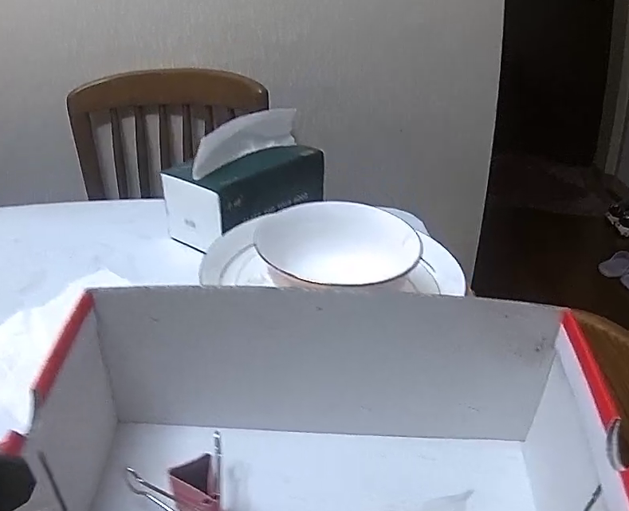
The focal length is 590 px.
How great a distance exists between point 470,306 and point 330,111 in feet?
3.373

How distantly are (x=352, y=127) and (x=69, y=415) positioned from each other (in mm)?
1107

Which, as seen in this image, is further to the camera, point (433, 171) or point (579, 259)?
point (579, 259)

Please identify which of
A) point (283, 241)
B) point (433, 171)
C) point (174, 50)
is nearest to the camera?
point (283, 241)

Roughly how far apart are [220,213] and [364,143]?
0.849 metres

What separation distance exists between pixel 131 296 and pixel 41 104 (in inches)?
43.94

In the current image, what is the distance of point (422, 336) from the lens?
332mm

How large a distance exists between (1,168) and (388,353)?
1.287 metres

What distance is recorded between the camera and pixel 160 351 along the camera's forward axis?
1.118 feet

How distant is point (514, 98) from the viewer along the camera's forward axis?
2.786 m

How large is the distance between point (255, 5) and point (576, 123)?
2245mm

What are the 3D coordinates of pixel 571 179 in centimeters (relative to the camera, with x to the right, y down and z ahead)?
(128.7, -42.7, 278.9)

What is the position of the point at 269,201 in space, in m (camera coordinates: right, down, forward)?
(-0.042, -0.053, 0.576)

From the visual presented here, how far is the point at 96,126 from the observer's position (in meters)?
1.262

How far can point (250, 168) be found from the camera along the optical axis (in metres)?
0.560

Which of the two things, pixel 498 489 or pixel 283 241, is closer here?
pixel 498 489

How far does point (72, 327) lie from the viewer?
29.8 centimetres

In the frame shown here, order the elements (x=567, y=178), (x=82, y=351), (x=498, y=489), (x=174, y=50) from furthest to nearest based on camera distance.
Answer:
(x=567, y=178) → (x=174, y=50) → (x=498, y=489) → (x=82, y=351)

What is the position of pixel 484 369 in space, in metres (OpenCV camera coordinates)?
(0.102, 0.064, 0.341)

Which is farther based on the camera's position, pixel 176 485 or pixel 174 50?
pixel 174 50

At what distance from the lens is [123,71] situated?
1.221 m

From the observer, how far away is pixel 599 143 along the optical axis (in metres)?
2.878

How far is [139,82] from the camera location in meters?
1.195
